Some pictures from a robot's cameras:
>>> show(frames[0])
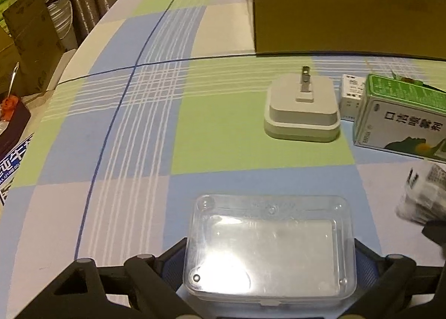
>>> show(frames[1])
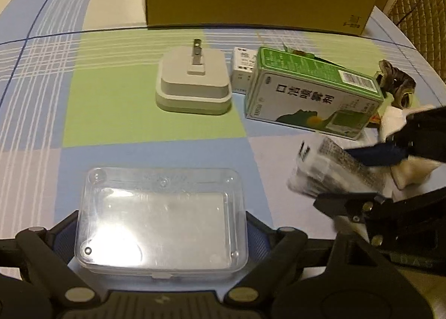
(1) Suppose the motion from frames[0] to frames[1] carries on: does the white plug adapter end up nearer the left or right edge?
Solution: Left
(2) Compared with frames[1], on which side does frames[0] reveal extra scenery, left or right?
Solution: Left
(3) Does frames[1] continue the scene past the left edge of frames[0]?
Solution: No
